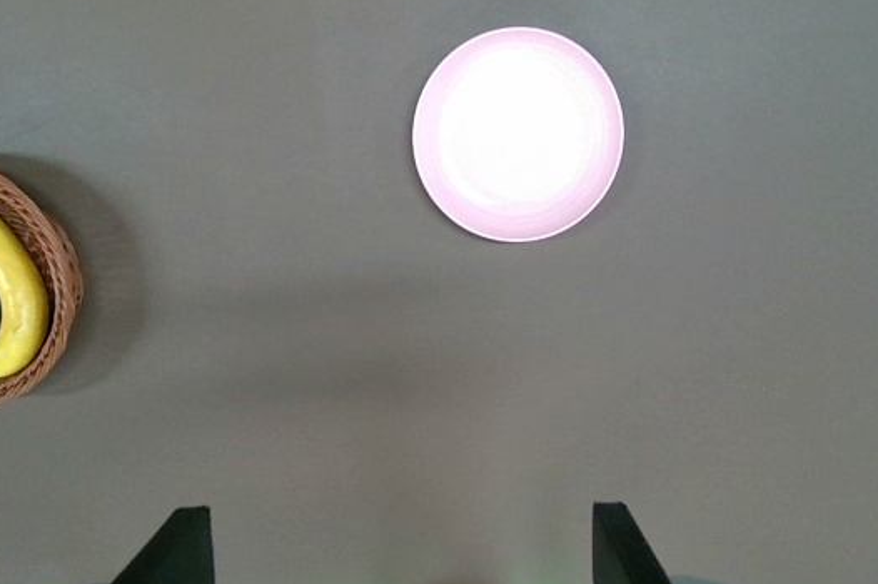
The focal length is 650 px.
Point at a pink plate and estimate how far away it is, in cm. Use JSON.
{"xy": [518, 124], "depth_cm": 61.7}
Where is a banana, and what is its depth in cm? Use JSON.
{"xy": [10, 269], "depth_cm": 59.8}
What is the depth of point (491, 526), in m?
0.709
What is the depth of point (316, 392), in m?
0.684
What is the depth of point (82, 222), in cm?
65.5
